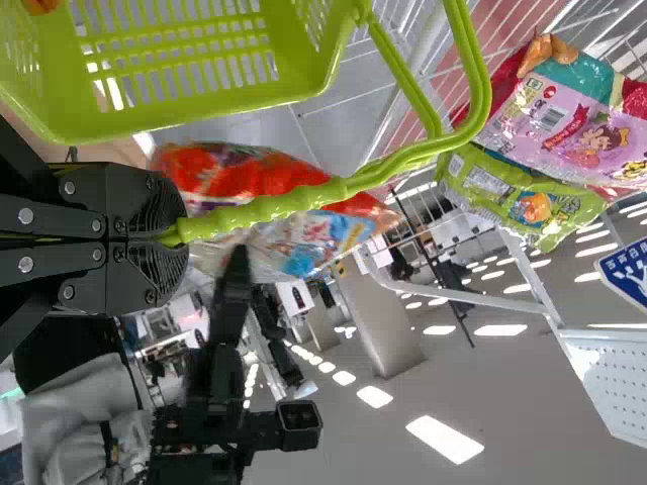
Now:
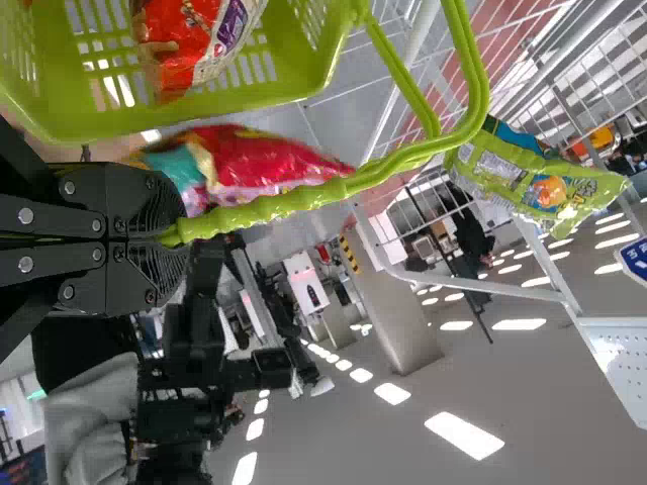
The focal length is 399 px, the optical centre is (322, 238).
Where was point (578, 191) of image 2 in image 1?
[563, 208]
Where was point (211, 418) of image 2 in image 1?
moved
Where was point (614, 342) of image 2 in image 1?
[592, 353]
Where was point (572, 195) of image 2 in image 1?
[557, 212]
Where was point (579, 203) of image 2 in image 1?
[563, 220]
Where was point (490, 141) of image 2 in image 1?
[480, 158]
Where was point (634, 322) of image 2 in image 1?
[612, 336]
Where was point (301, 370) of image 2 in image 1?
[285, 373]
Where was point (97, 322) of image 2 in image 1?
[80, 322]
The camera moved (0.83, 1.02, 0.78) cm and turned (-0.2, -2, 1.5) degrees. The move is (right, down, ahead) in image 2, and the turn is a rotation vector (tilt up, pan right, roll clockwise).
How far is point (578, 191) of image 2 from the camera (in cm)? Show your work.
In image 1: (563, 208)
Lens distortion: small
With the camera's turn undone = (563, 208) rotated by (0.2, 2, -1.5) degrees = (582, 199)
Shift in y = 199 - 191 = 8 px, too small to triangulate
Depth ≈ 51.4 cm
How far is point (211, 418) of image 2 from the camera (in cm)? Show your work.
In image 1: it moved, so can't triangulate
Depth ≈ 45.5 cm
